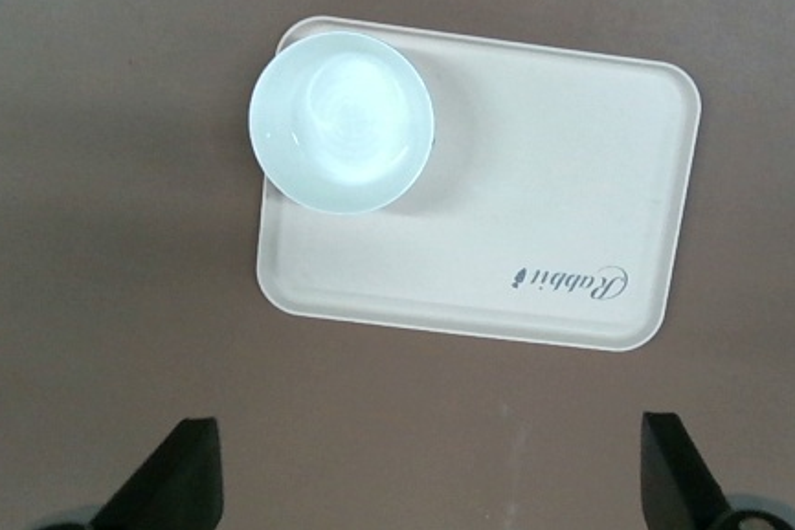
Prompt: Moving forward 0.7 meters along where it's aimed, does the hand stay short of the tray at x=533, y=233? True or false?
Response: false

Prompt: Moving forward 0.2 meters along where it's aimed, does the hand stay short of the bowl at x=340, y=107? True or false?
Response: true

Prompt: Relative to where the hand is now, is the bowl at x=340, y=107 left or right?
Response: left

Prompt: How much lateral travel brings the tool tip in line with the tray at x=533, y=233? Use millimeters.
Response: 50 millimeters right

